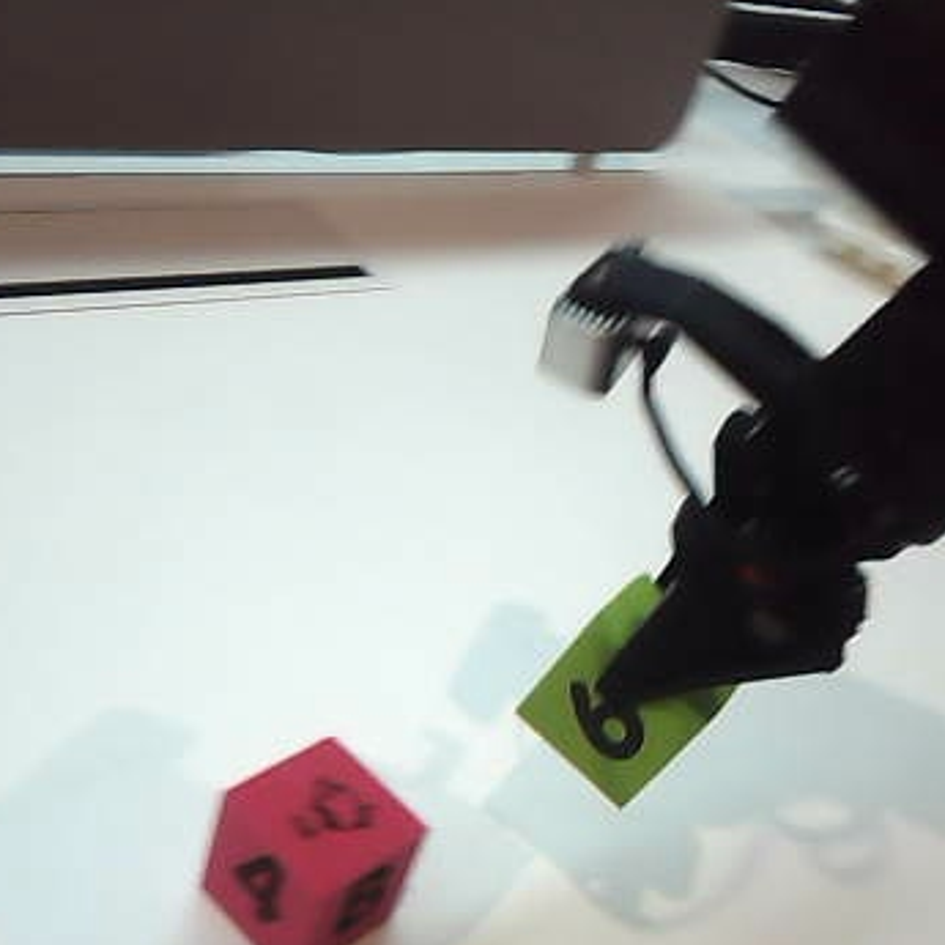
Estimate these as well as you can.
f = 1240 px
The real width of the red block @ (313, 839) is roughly 2.7 in.
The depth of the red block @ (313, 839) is 15.7 in.
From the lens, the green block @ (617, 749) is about 16.8 in away.
